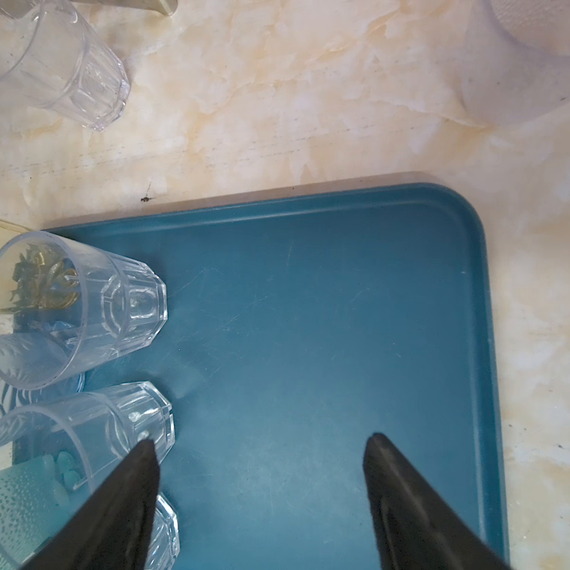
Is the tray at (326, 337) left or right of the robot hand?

right

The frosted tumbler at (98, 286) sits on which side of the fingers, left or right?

left

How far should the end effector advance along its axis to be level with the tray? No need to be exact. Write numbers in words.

twelve centimetres

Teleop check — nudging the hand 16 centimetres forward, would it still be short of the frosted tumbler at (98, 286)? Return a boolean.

false

